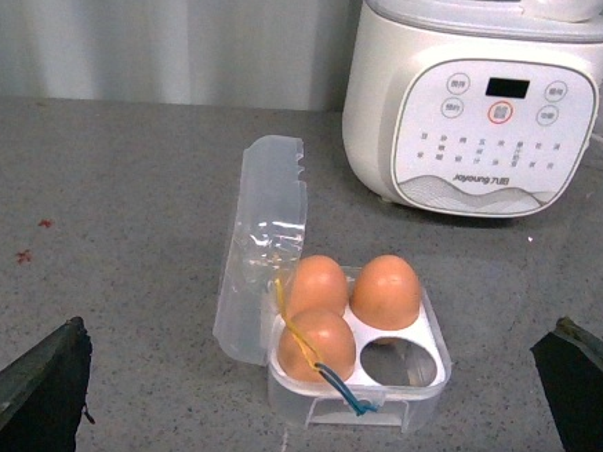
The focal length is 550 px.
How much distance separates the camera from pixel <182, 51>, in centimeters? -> Roughly 67 cm
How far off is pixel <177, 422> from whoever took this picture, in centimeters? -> Roughly 30 cm
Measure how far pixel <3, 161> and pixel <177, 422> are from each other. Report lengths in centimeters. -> Roughly 37 cm
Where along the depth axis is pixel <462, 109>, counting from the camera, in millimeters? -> Roughly 430 mm
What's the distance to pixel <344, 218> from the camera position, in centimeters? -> Roughly 50 cm
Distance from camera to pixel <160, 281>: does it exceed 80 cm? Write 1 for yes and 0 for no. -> 0
